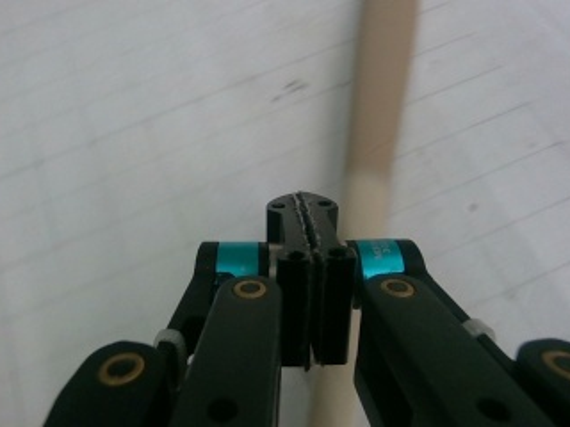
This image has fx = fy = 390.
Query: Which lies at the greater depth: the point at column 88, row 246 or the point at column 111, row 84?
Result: The point at column 111, row 84
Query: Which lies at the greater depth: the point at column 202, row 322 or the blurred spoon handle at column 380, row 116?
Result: The blurred spoon handle at column 380, row 116
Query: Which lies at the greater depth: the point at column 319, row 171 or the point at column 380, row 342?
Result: The point at column 319, row 171
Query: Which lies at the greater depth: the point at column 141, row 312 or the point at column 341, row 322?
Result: The point at column 141, row 312
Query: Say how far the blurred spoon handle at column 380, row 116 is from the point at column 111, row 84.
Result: Roughly 11.6 cm
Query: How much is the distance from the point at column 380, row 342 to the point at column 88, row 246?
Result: Roughly 11.9 cm
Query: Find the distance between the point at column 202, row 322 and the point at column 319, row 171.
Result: Roughly 8.7 cm
